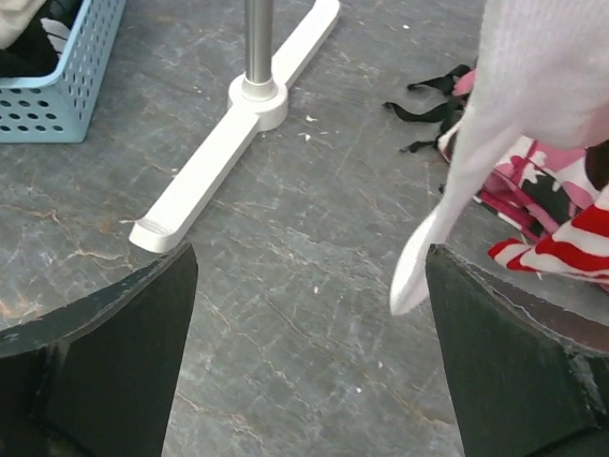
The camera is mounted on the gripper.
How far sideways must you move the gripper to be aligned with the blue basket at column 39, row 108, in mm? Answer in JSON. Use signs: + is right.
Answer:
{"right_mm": -227}
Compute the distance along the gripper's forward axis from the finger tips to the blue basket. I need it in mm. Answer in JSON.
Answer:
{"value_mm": 217}
